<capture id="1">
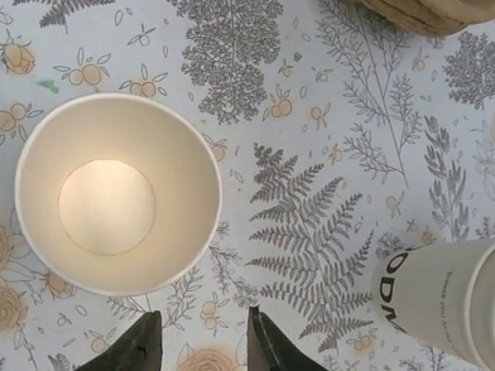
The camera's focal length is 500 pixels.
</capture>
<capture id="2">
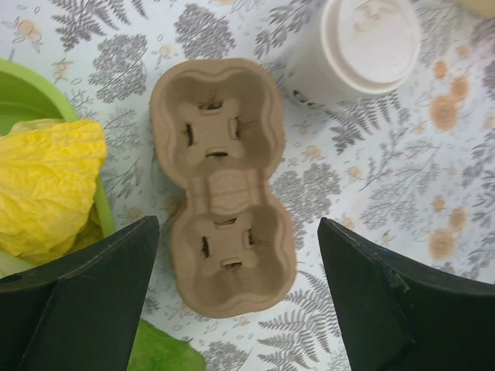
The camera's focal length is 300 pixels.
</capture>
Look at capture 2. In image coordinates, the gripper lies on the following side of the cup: left.
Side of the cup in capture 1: left.
